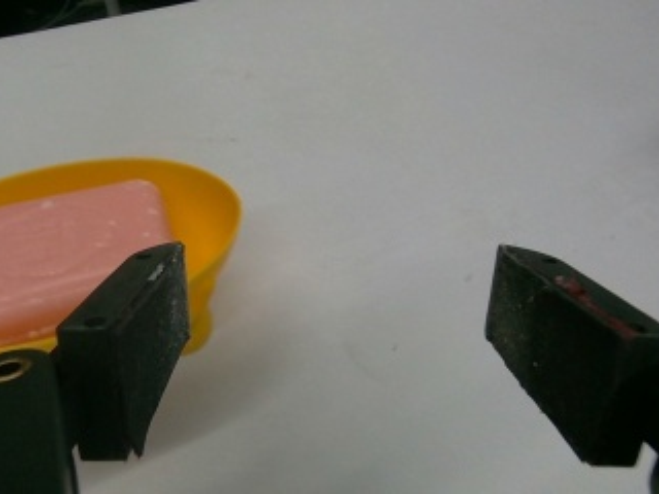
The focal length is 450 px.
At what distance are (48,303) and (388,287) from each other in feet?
0.452

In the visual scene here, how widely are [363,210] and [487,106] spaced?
13.4 cm

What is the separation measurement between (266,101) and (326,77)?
0.051 meters

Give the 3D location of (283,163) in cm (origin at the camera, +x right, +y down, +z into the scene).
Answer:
(-2.7, -4.8, 25.3)

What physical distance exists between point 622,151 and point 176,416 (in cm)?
29.3

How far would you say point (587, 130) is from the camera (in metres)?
0.297

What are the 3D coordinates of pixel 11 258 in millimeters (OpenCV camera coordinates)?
(-103, 4, 135)

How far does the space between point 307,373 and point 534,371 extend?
108mm

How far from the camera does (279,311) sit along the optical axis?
0.195 metres

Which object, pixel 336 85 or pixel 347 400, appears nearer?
pixel 347 400

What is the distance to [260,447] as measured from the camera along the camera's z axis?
0.160m

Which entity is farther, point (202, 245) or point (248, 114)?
point (248, 114)

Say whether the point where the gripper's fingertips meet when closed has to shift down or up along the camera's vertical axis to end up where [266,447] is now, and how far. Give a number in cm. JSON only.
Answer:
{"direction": "down", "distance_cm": 6.6}

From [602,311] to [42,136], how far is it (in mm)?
284

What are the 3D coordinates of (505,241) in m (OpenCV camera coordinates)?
(0.088, -0.003, 0.232)

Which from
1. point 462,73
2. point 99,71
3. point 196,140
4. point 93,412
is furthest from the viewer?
point 462,73

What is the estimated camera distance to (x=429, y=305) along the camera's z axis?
205mm

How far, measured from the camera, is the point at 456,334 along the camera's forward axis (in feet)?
0.647

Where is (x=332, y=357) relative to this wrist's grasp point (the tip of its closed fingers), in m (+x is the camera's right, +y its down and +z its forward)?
(0.000, 0.039, 0.072)

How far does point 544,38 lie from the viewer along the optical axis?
14.69 inches

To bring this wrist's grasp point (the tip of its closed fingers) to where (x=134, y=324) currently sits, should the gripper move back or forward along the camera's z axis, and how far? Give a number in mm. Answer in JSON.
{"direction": "back", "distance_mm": 45}

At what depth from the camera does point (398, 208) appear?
239mm

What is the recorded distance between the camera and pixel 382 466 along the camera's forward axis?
0.529 feet

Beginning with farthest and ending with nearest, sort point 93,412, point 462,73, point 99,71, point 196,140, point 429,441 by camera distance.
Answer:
1. point 462,73
2. point 99,71
3. point 196,140
4. point 429,441
5. point 93,412

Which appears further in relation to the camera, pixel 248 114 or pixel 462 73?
pixel 462 73

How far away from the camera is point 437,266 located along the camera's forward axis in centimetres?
21.9

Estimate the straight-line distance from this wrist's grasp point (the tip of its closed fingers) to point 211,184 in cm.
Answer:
7.6
